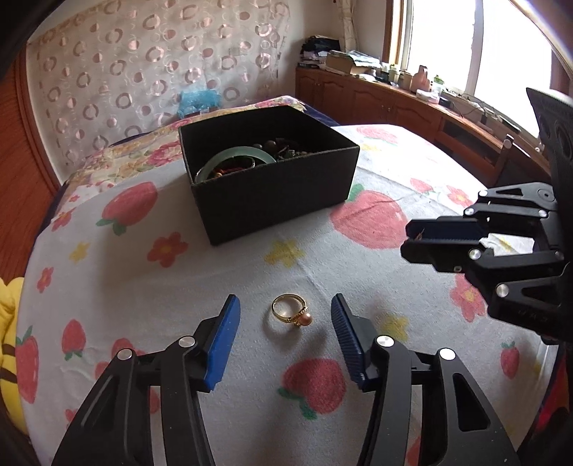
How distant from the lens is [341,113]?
5.006 feet

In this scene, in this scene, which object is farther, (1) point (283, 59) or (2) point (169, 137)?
(1) point (283, 59)

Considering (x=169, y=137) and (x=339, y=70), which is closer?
(x=169, y=137)

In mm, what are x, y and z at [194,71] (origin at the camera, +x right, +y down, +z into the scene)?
(-779, -1464, 1328)

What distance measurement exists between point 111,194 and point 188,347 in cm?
25.4

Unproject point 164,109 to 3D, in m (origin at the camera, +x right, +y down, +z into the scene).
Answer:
(-1.051, -1.156, 1.426)

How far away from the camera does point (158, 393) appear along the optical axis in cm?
9.1

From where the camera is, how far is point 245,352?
0.372 feet

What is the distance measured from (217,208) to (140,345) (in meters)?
0.10

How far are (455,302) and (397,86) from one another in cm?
176.7

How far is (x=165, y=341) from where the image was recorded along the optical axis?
11.3cm

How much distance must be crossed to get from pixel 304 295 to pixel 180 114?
1.98 m

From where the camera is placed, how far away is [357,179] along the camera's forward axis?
222 mm

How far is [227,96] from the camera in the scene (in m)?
1.62

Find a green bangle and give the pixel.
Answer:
(235, 158)

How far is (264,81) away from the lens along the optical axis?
1.65m

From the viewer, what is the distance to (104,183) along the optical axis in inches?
26.39

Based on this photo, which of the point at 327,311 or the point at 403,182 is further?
the point at 403,182

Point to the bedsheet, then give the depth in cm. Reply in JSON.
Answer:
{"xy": [107, 280], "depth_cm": 13.6}
